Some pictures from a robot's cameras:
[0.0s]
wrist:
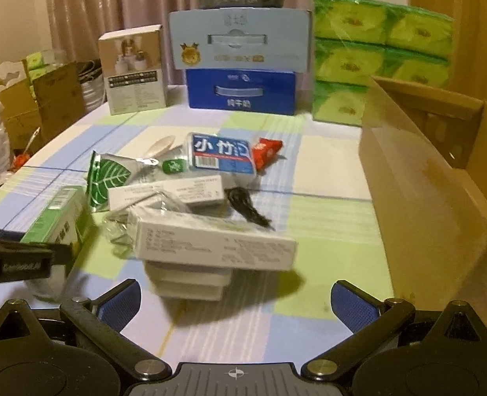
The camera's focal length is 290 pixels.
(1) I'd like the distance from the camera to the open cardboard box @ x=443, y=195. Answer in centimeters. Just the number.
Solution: 15.6
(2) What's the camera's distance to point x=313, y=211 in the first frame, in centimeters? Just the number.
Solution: 32.9
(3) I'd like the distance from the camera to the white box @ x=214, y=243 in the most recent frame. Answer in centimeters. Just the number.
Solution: 19.3
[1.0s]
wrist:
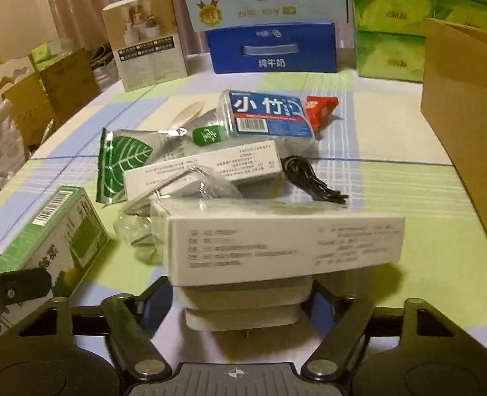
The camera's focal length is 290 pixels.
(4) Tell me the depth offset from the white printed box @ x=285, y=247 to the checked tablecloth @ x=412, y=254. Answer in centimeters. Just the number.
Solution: 7.1
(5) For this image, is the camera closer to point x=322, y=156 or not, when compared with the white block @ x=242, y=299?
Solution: No
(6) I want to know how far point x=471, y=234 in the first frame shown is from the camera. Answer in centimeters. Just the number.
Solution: 12.1
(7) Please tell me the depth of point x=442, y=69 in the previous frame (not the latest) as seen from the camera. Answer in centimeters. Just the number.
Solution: 40.5
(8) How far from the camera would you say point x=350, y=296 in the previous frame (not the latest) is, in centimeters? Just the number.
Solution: 10.8
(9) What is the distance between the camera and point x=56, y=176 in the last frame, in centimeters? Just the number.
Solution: 33.3
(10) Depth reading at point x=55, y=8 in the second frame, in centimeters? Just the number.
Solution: 128.7
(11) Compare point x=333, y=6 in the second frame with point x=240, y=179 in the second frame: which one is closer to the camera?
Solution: point x=240, y=179 in the second frame
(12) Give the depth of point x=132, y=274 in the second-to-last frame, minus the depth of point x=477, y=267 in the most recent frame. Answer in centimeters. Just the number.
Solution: 9.7
